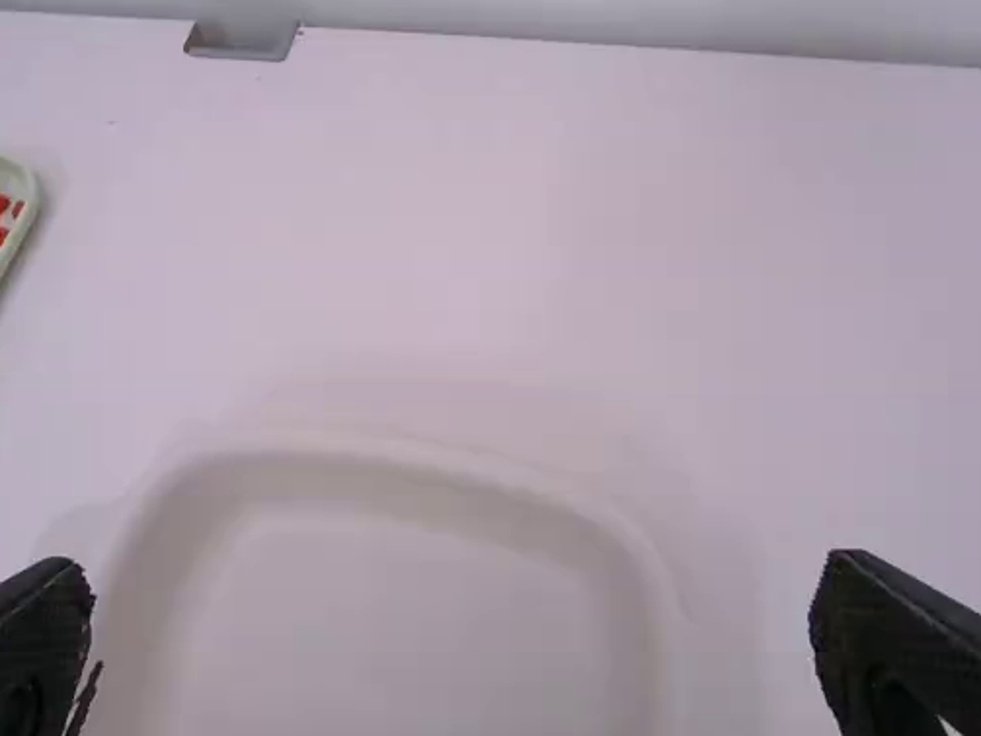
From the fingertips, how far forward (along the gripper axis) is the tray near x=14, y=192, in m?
That'd be 0.306 meters.
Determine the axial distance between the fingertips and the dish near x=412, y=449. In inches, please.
6.1 inches or so.
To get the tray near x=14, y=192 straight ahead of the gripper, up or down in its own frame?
For pointing at the tray near x=14, y=192, the required vertical shift in gripper coordinates is down.
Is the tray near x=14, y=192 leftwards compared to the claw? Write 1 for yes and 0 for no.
1
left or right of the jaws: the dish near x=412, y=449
Pretty sure it's left.
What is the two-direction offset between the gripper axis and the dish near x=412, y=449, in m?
The gripper should go 0.015 meters to the left and 0.089 meters down.
